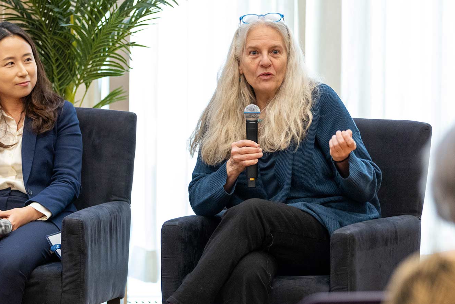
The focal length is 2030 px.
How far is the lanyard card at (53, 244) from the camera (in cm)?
680.1
